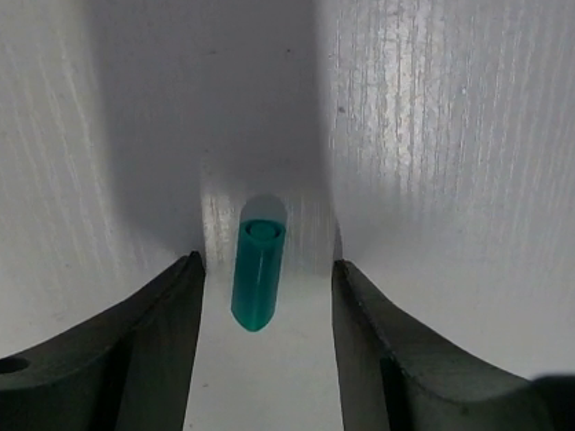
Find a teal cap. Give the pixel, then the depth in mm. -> 257,274, 141mm
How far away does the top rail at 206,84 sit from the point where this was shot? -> not in the image
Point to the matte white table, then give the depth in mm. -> 511,79, 124mm
